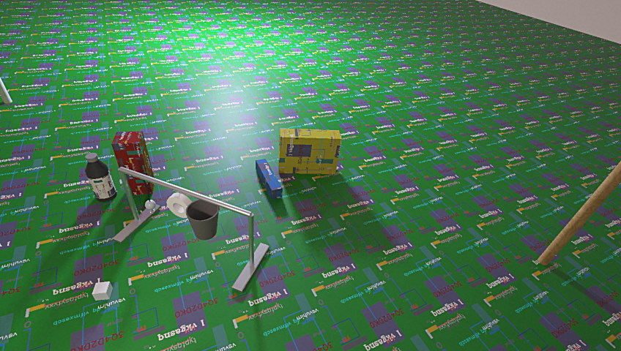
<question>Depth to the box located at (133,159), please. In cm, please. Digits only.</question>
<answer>99.6</answer>
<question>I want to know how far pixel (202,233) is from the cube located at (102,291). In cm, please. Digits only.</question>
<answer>26.3</answer>
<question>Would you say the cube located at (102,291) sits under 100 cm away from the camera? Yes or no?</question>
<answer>Yes.</answer>
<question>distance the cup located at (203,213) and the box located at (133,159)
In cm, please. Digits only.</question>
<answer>32.6</answer>
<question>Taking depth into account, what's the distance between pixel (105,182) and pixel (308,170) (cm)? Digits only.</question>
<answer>66.2</answer>
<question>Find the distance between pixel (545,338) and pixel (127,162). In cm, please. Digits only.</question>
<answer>123.8</answer>
